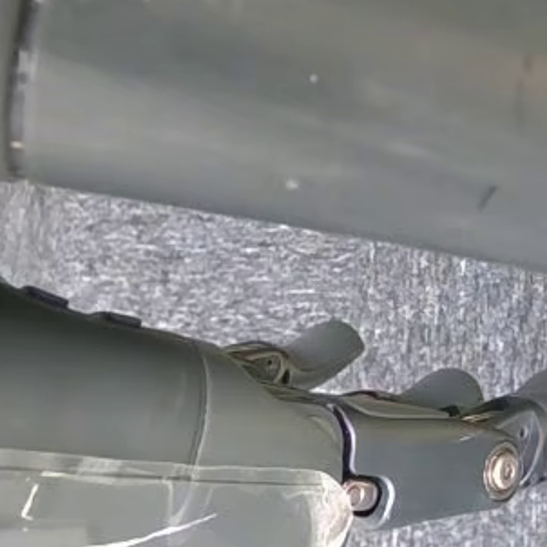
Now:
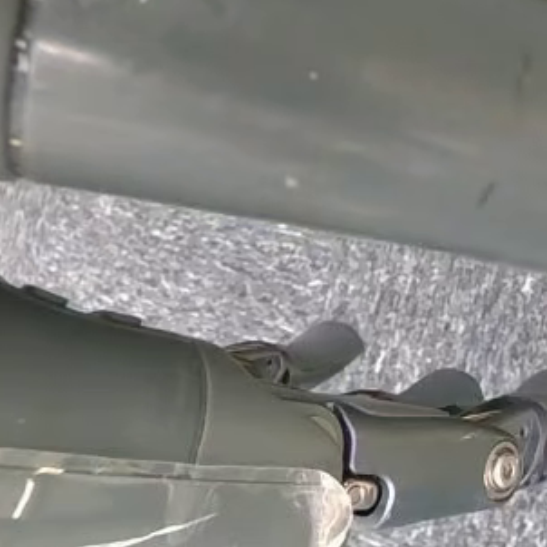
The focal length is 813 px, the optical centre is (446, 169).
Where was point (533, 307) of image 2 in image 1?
out of view
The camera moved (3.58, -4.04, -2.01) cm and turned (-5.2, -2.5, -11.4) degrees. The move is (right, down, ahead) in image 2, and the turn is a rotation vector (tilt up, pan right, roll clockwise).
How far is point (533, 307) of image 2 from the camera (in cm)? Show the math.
In image 1: out of view, so can't triangulate
Depth ≈ 64.5 cm
